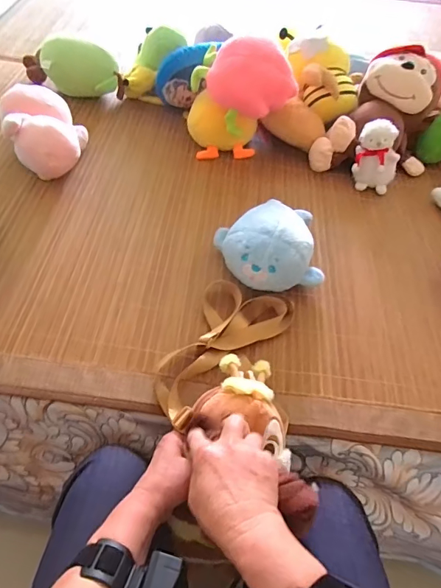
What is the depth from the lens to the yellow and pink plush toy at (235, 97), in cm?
85.0
